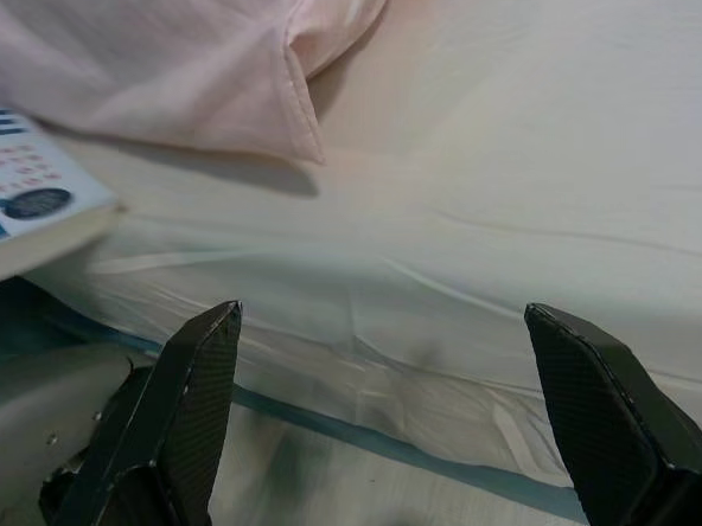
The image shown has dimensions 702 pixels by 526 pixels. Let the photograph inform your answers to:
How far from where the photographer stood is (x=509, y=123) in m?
0.216

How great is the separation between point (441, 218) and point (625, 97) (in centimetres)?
9.5

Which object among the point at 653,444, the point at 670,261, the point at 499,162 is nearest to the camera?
the point at 653,444

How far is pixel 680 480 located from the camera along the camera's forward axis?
0.066 metres

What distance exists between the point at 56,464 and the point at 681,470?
0.343m

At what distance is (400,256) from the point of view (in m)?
0.209

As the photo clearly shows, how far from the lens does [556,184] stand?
19.5cm

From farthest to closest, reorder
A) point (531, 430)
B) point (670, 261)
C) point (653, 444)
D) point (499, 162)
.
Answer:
point (531, 430), point (499, 162), point (670, 261), point (653, 444)

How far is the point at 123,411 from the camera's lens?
74mm

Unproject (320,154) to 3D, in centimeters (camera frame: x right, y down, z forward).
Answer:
(-1.3, -4.7, 21.1)

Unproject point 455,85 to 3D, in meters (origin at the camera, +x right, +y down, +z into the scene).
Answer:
(0.051, -0.086, 0.236)

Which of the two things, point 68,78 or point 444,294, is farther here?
point 68,78

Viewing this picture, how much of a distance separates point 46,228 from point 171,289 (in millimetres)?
75

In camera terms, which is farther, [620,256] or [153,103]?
[153,103]

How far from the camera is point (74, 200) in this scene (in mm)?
257

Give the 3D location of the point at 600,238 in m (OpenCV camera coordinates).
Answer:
(0.092, -0.009, 0.181)

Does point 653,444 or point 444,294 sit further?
point 444,294

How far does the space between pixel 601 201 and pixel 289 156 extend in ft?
0.421

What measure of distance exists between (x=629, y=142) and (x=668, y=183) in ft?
0.078

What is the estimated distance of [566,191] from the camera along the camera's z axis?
19.3cm

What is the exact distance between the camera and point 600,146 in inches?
7.83

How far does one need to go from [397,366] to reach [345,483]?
1.166 ft

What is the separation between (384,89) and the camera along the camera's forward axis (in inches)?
9.66
